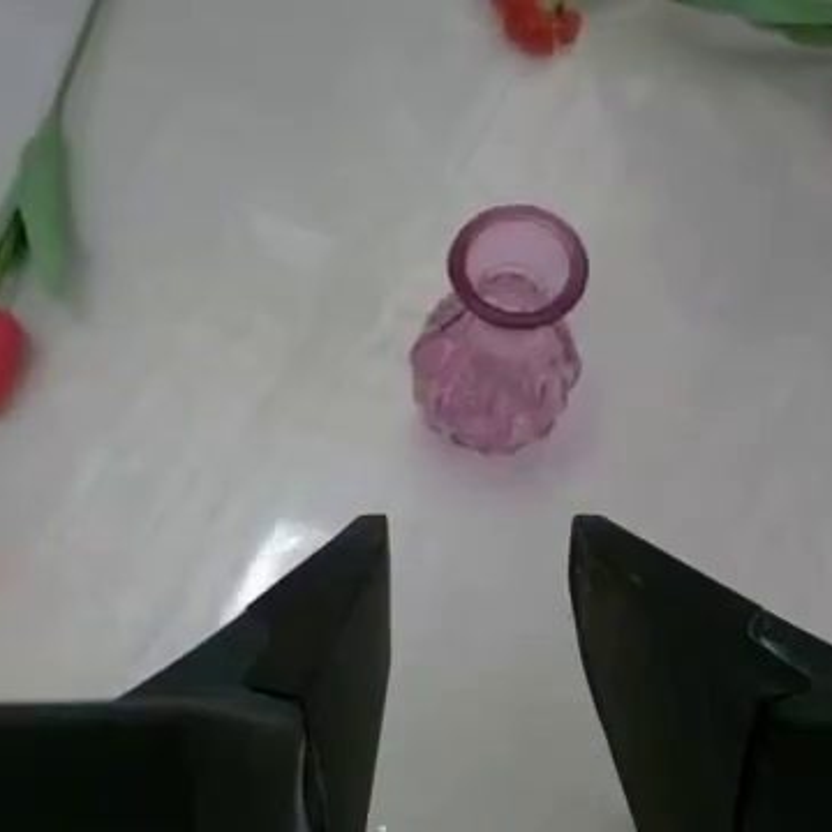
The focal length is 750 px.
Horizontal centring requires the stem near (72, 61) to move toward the right.
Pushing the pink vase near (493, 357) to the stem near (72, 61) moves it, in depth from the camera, farther
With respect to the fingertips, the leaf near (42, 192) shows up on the left side of the frame.
